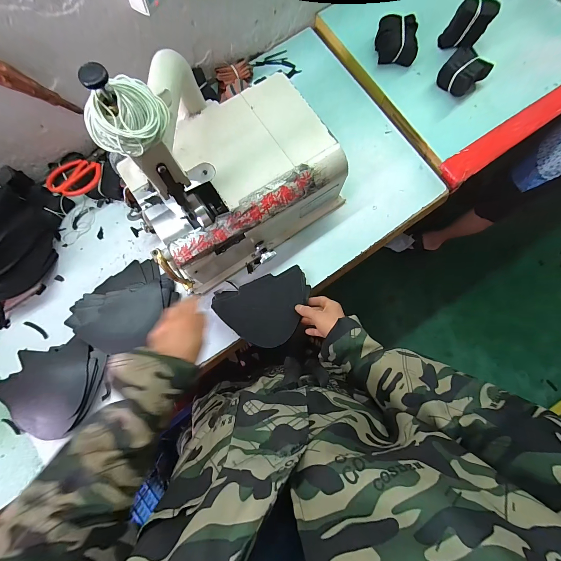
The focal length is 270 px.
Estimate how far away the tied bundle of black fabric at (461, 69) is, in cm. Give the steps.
Edges: (472, 48), (441, 89)
Real size: about 11.9 cm
Size in pixels = sqrt((472 - 441)^2 + (89 - 48)^2) = 51 px
Distance from the camera = focal length * real size / size in pixels = 270 * 11.9 / 51 = 63.0 cm
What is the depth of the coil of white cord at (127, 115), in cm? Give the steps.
Edges: (83, 115), (170, 115)
Real size: about 8.4 cm
Size in pixels = 170 - 83 = 87 px
Distance from the camera = focal length * real size / size in pixels = 270 * 8.4 / 87 = 26.1 cm
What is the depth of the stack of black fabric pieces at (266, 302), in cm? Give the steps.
Edges: (221, 319), (310, 286)
Real size: about 19.2 cm
Size in pixels = sqrt((310 - 221)^2 + (319 - 286)^2) = 95 px
Distance from the camera = focal length * real size / size in pixels = 270 * 19.2 / 95 = 54.6 cm
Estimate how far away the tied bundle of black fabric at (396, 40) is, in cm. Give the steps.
Edges: (396, 14), (396, 65)
Real size: about 11.7 cm
Size in pixels = 65 - 14 = 51 px
Distance from the camera = focal length * real size / size in pixels = 270 * 11.7 / 51 = 61.9 cm
